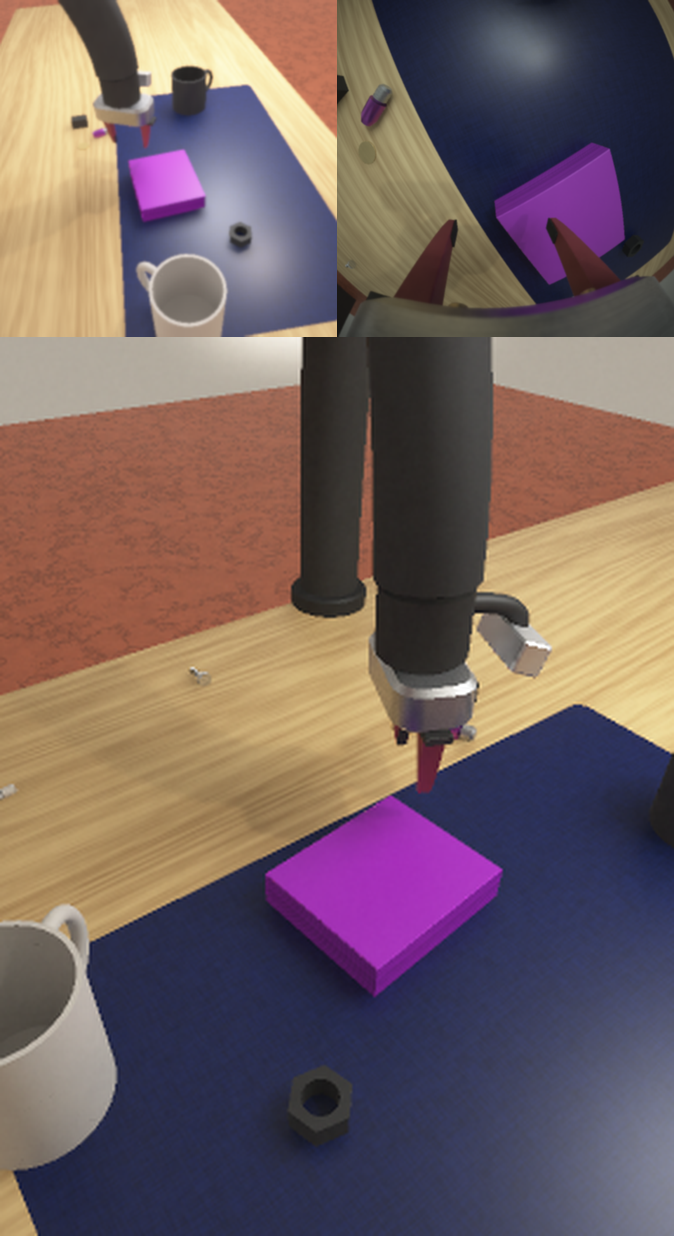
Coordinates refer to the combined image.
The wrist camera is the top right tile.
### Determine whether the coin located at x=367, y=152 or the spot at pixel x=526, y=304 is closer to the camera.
coin located at x=367, y=152

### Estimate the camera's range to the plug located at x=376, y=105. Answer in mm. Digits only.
100

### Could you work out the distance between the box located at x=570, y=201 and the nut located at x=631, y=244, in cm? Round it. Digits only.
18

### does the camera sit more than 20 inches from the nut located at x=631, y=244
Nope

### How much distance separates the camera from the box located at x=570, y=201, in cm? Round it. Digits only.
13

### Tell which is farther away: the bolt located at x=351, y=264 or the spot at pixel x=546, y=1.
bolt located at x=351, y=264

